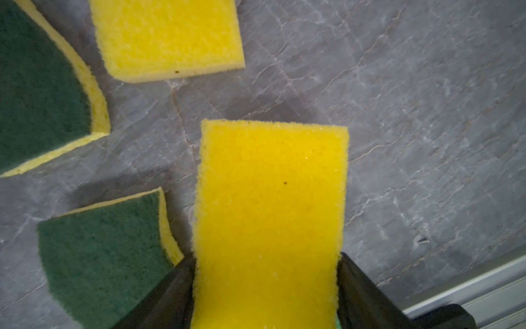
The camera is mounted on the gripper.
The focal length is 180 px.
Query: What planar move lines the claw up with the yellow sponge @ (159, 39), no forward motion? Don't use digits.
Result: Left two inches, up four inches
